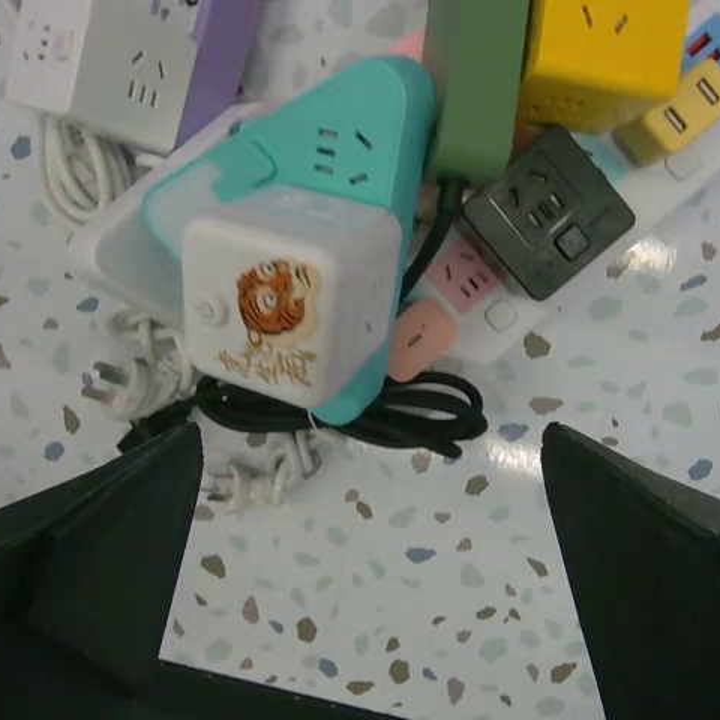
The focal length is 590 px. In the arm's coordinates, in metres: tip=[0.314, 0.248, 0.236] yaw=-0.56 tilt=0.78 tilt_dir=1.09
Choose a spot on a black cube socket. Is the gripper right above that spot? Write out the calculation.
Black cube socket: at (552, 213)
Going straight down, the gripper lands at: (395, 374)
Gap right in the image: about 0.071 m
Gap up in the image: about 0.077 m
Image right, in the arm's axes = (cos(yaw), sin(yaw)) = (cos(-0.56), sin(-0.56)) = (0.847, -0.531)
Image up, in the arm's axes = (-sin(yaw), cos(yaw)) = (0.531, 0.847)
Move = gap right * image right + gap up * image up = 0.071 * (0.847, -0.531) + 0.077 * (0.531, 0.847) = (0.101, 0.028) m
New position = tip + move = (0.314, 0.248) + (0.101, 0.028) = (0.415, 0.276) m
Length of the move = sqrt(0.101^2 + 0.028^2) = 0.105 m
Lined up (within 0.02 m)? 0.105 >= 0.02, so no
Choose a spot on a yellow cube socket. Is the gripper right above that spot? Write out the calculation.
Yellow cube socket: at (680, 120)
Going straight down, the gripper lands at: (395, 374)
Gap right in the image: about 0.130 m
Gap up in the image: about 0.120 m
Image right, in the arm's axes = (cos(yaw), sin(yaw)) = (cos(-0.56), sin(-0.56)) = (0.847, -0.531)
Image up, in the arm's axes = (-sin(yaw), cos(yaw)) = (0.531, 0.847)
Move = gap right * image right + gap up * image up = 0.130 * (0.847, -0.531) + 0.120 * (0.531, 0.847) = (0.174, 0.033) m
New position = tip + move = (0.314, 0.248) + (0.174, 0.033) = (0.488, 0.281) m
Length of the move = sqrt(0.174^2 + 0.033^2) = 0.177 m
Lined up (within 0.02 m)? 0.177 >= 0.02, so no
